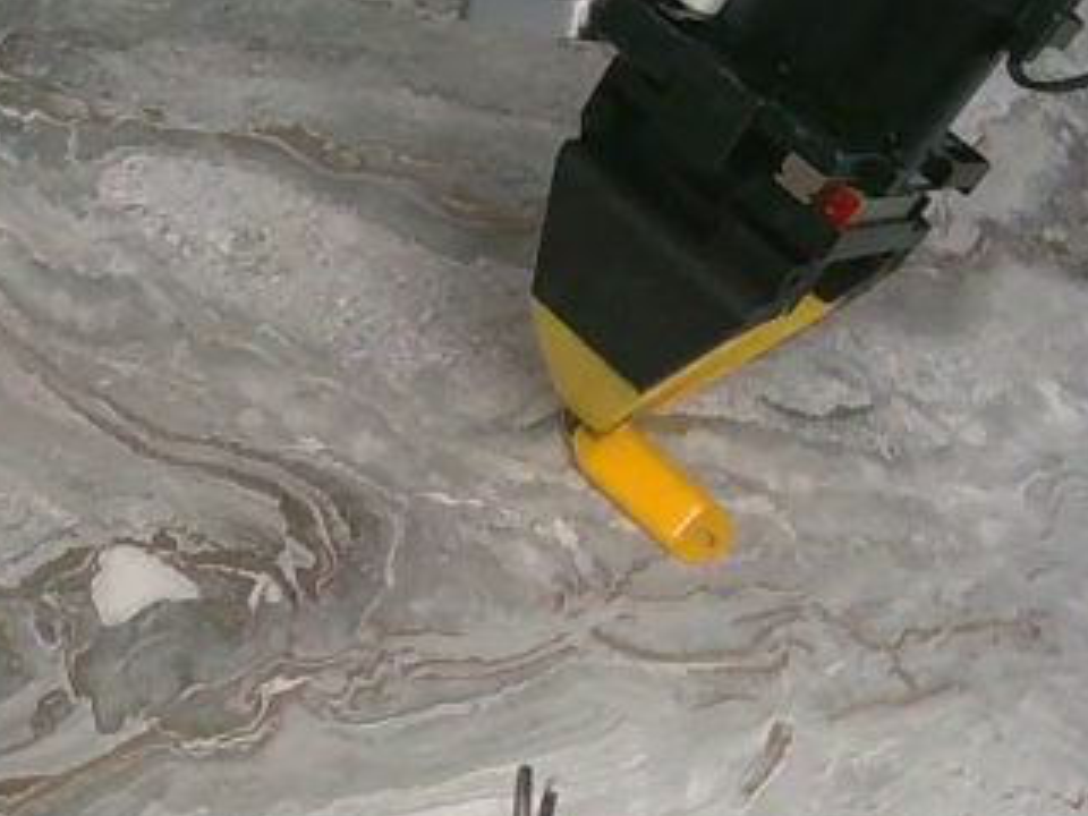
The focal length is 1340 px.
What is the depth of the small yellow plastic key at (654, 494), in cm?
34.4
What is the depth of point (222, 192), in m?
0.355
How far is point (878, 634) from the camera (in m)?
0.346
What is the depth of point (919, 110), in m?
0.277
